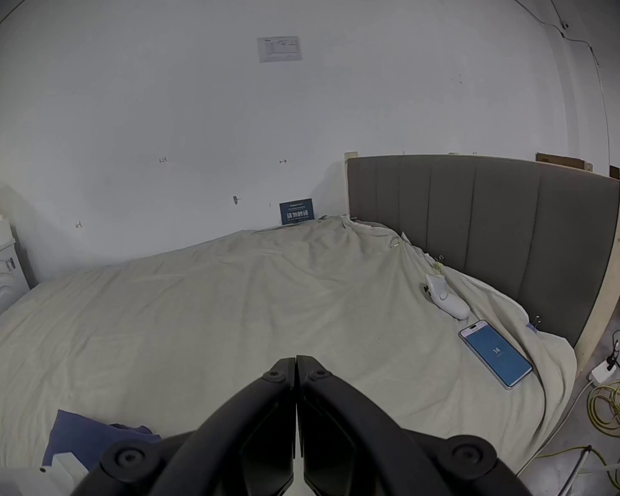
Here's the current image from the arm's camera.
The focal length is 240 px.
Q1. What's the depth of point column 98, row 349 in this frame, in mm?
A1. 380 millimetres, roughly.

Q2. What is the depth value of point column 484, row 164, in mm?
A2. Roughly 400 millimetres.

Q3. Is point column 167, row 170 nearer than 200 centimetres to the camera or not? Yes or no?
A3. Yes.

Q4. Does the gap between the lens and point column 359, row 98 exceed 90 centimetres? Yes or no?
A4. Yes.

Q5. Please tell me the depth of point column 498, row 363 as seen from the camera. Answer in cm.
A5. Its depth is about 28.1 centimetres.

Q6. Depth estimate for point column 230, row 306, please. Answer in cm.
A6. Roughly 54.4 centimetres.

